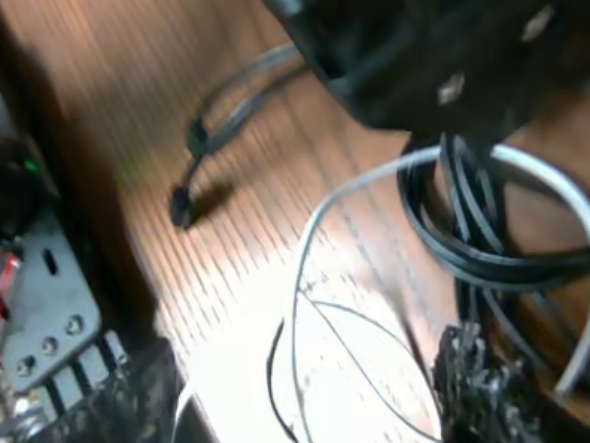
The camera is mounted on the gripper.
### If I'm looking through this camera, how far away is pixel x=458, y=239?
19.1 centimetres

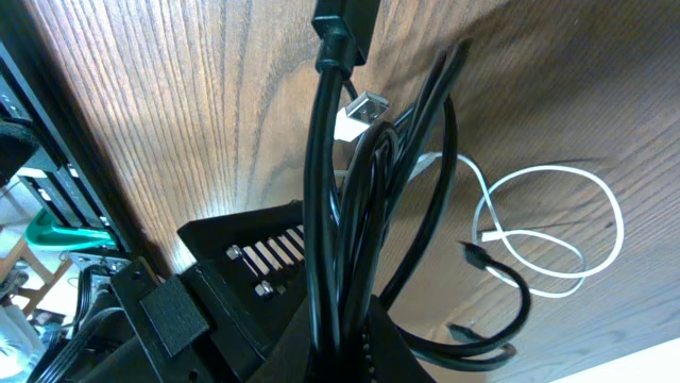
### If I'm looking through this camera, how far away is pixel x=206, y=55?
20.8 centimetres

